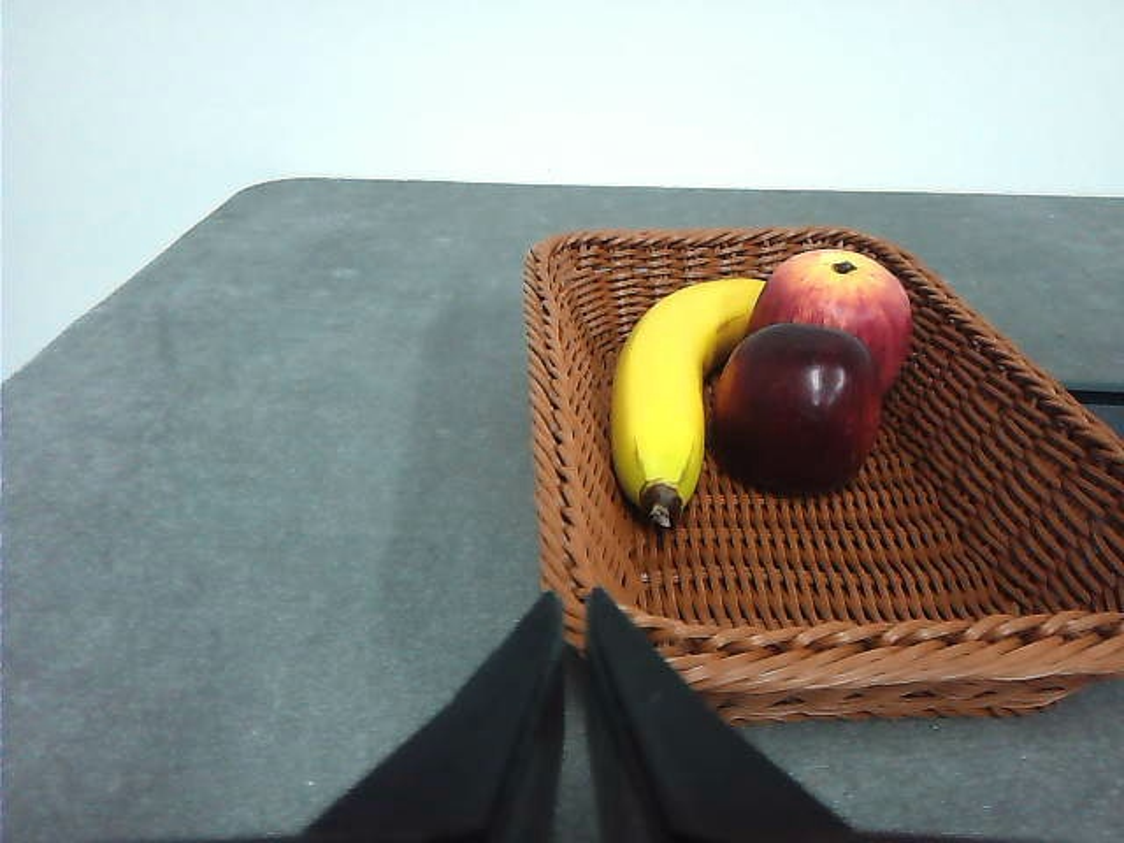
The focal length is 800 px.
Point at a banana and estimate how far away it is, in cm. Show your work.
Location: (692, 329)
Opposite edges: (615, 371), (703, 401)
Apparent size = sqrt((703 - 615)^2 + (401 - 371)^2) = 93 px
Real size ≈ 3.8 cm
Depth = focal length * real size / apparent size = 800 * 3.8 / 93 = 32.7 cm
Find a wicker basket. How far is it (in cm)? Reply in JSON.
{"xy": [951, 583], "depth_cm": 27.9}
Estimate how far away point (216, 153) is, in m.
0.68
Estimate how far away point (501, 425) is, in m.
0.38
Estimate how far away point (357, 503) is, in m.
0.33
